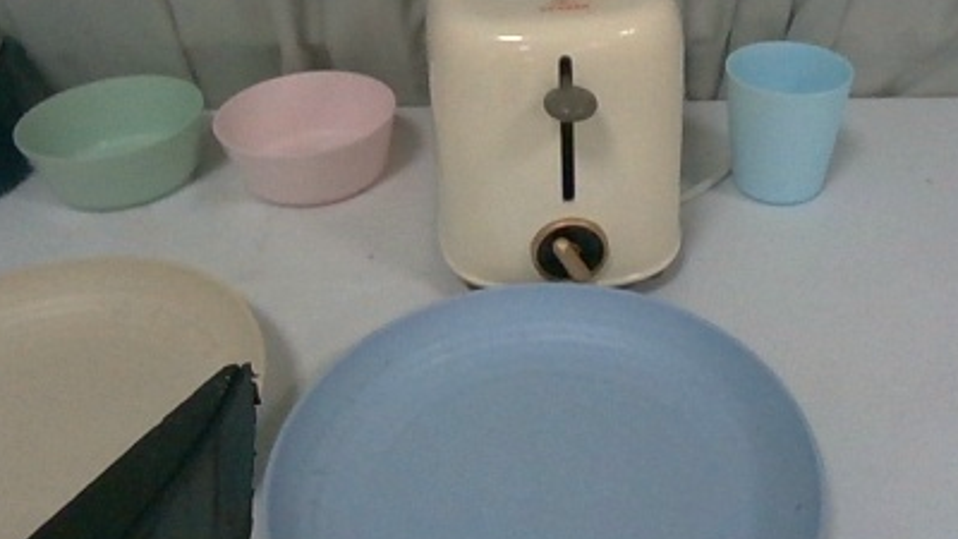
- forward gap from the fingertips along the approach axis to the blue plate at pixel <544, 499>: 0.204 meters.
